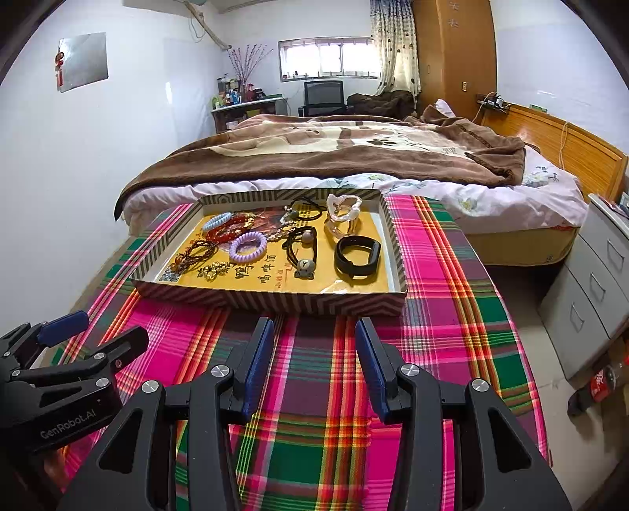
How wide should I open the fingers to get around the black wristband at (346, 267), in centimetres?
5
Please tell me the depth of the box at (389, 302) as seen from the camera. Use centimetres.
21
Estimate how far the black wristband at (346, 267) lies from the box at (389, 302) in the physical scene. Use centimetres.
7
